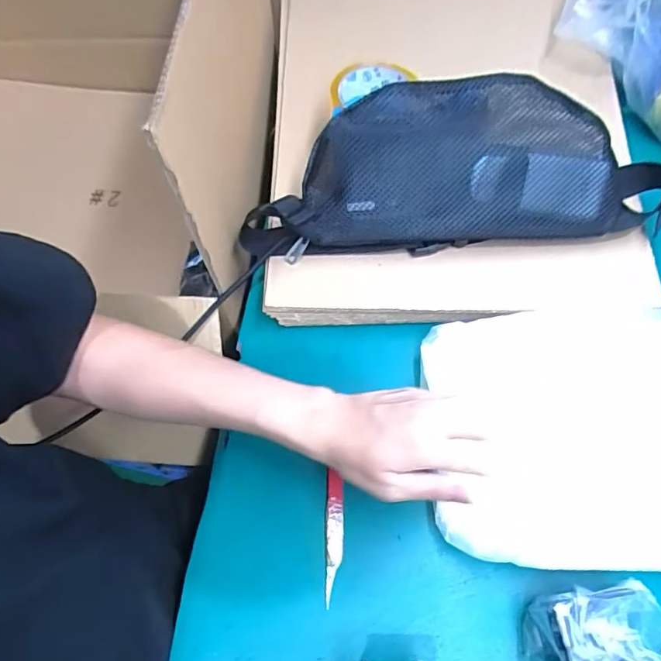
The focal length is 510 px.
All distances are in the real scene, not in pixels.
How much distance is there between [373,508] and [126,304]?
1.067ft

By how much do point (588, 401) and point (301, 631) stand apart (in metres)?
0.328

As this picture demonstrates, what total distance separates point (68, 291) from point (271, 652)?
316 mm

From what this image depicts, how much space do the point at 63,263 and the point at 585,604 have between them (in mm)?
437

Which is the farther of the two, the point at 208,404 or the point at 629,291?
the point at 629,291

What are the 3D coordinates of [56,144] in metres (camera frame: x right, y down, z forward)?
(-0.387, -0.252, 0.777)

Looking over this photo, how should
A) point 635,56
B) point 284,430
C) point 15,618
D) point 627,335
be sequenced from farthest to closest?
point 635,56 > point 627,335 > point 284,430 > point 15,618

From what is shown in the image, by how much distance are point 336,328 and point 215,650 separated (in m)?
0.315

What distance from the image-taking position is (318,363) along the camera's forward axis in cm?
52.9

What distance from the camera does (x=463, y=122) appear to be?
1.622ft

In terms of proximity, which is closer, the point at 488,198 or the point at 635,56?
the point at 488,198

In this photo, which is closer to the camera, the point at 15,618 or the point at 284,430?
the point at 15,618

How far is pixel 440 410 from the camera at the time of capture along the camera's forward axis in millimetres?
366

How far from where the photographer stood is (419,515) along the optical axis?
0.419 m

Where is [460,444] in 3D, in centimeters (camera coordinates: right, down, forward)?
(9.4, 8.5, 35.7)

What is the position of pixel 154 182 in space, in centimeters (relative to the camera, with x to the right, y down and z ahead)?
(-25.4, -20.4, 78.4)

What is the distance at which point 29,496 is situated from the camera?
331 mm

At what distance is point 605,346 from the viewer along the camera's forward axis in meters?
0.479

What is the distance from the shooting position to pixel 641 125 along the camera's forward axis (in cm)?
64.0

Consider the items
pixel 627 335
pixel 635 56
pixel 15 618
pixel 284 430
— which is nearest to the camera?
pixel 15 618

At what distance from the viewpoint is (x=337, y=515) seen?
425 mm

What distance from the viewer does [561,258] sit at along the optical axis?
50.6 centimetres

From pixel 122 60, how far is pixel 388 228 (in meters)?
0.515
